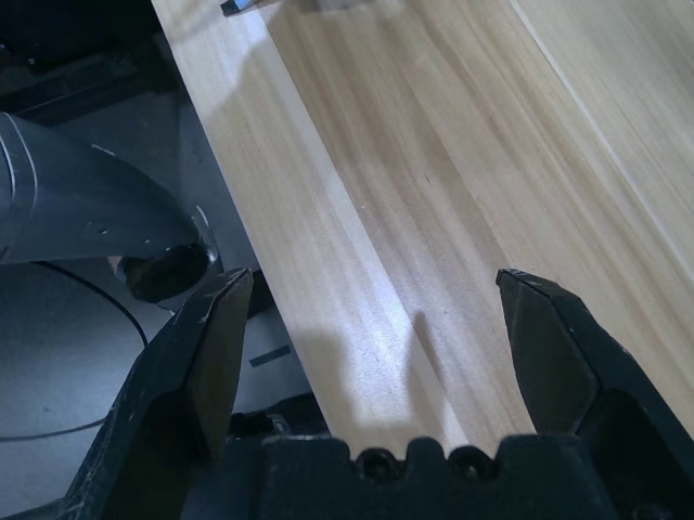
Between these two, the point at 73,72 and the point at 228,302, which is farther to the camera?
the point at 73,72

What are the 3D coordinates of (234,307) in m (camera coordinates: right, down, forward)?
(-0.028, 0.013, 0.112)

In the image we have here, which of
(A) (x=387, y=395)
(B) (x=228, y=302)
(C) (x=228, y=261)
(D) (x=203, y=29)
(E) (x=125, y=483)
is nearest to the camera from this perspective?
(E) (x=125, y=483)

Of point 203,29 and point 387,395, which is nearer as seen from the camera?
point 387,395

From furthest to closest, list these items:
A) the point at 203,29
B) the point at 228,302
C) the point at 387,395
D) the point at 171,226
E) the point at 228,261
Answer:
the point at 228,261, the point at 171,226, the point at 203,29, the point at 387,395, the point at 228,302

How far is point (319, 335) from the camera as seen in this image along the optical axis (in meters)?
0.195

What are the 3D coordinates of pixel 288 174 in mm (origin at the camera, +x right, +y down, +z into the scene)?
(-27, -41, 215)

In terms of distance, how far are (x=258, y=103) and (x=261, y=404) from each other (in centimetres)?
62.5

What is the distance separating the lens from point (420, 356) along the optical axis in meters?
0.194

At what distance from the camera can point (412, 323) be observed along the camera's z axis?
19.8 centimetres

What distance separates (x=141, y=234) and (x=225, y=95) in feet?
0.674

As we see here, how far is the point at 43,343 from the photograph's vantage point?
0.795m

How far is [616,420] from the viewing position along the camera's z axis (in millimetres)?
77

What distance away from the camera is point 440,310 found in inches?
7.87

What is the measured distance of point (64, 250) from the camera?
0.324 m

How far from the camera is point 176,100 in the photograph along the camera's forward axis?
897mm

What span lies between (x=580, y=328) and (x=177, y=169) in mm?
876

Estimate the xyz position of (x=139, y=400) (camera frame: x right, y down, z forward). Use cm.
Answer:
(-3.5, 2.4, 7.3)

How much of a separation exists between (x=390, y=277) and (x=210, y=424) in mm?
129

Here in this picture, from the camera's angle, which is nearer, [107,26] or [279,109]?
[279,109]

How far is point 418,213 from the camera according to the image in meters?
0.212

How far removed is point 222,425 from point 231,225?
76.2 centimetres

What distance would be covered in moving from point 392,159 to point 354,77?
0.052m
